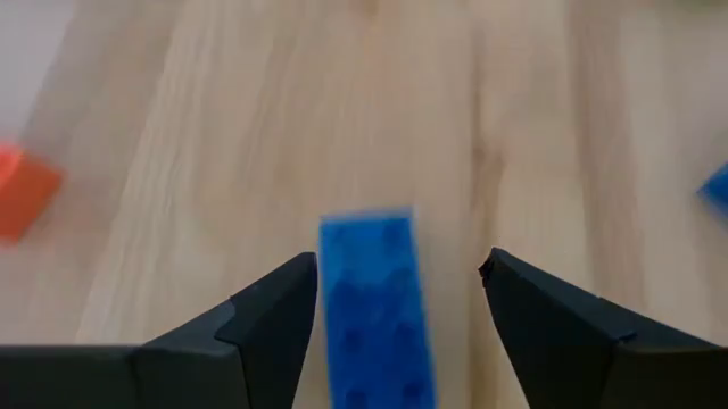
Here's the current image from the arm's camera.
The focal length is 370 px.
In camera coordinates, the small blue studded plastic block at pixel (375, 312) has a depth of 12 centimeters.
